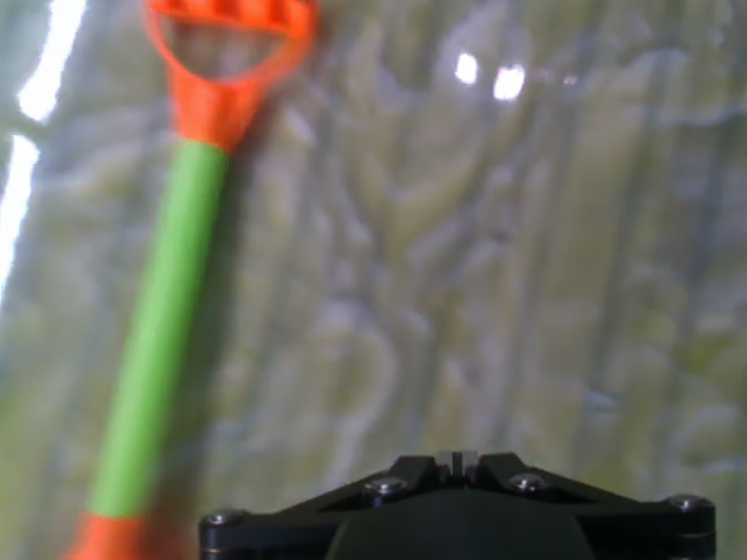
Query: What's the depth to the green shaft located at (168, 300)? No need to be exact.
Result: 33cm
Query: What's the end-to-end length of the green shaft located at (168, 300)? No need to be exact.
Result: 17cm
